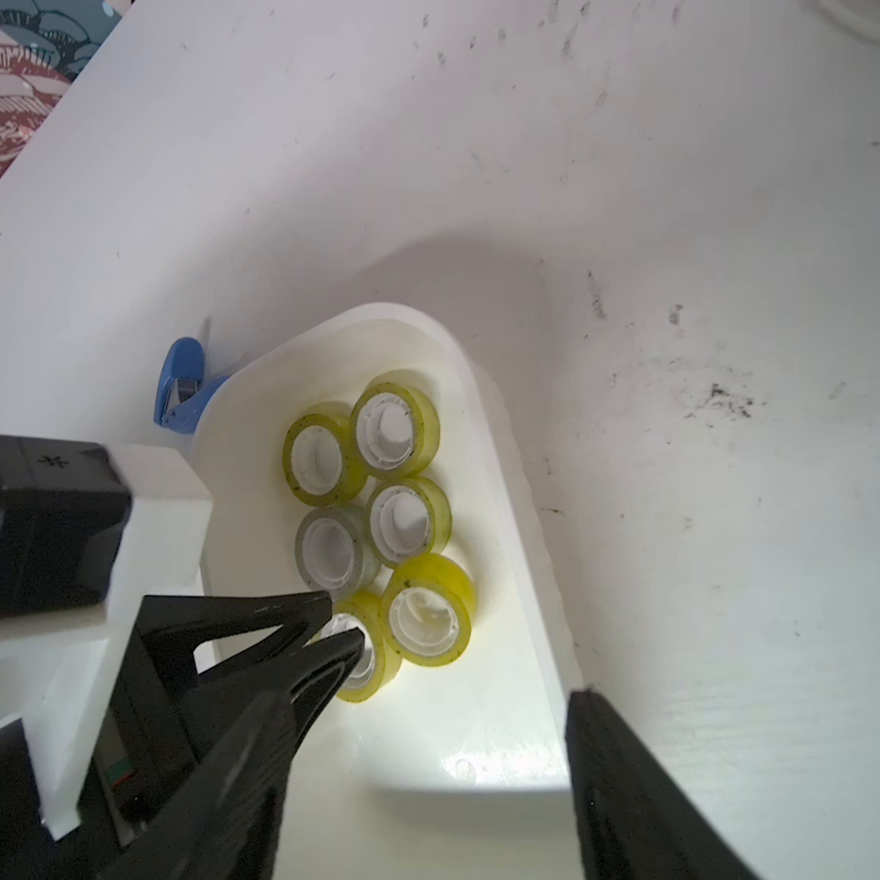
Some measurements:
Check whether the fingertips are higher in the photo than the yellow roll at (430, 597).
no
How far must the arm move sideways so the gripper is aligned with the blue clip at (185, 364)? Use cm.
left: 16.2 centimeters
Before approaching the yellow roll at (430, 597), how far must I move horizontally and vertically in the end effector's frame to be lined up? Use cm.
right: 0.2 centimeters, down: 7.9 centimeters
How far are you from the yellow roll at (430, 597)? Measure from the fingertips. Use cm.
roughly 13.9 centimeters
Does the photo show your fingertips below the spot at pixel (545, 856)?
no
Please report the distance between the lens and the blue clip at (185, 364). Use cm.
roughly 33.2 centimeters
